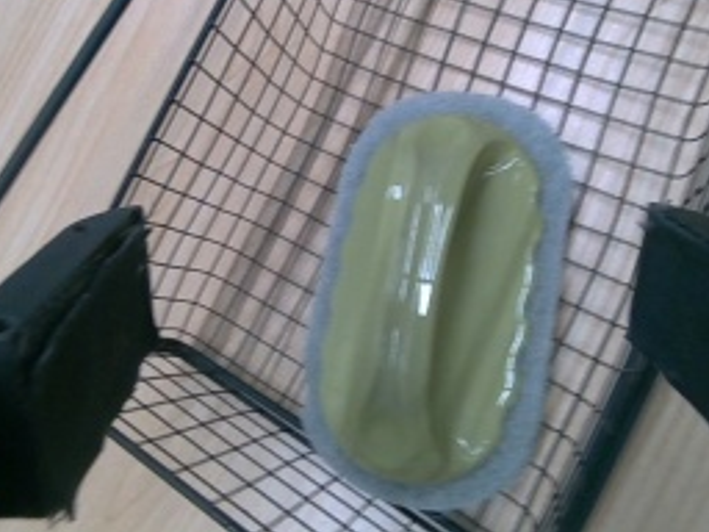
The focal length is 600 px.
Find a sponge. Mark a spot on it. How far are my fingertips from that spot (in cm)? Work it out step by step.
Where the fingertips would meet: pixel (378, 242), depth ~ 11.4 cm
Sponge: pixel (441, 264), depth ~ 17.7 cm
Forward = object depth - fingertip depth = 17.7 - 11.4 = 6.3 cm
Right of the fingertips ~ 2.4 cm
Down from the fingertips ~ 1.1 cm
Total distance = sqrt(forward**2 + right**2 + down**2) = sqrt(6.3**2 + 2.4**2 + 1.1**2) = 6.8 cm
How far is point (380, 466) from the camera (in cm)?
17.6
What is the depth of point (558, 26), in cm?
22.4
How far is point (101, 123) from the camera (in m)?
0.29
